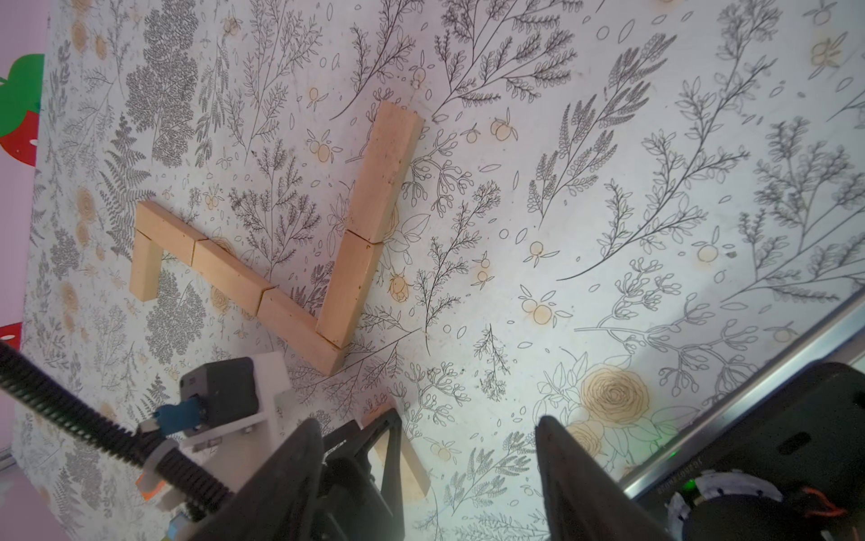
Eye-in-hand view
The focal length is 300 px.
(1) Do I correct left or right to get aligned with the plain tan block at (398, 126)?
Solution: left
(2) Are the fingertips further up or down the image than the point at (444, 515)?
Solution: Up
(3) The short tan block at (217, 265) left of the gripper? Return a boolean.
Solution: True
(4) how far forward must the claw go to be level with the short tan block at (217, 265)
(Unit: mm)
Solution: 196
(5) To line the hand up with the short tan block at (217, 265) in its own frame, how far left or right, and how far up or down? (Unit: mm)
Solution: 203 to the left, 42 down
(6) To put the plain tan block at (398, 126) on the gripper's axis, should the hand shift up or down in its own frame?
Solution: up
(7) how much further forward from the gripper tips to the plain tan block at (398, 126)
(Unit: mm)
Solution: 161
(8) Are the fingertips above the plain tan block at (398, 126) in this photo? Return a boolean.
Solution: False
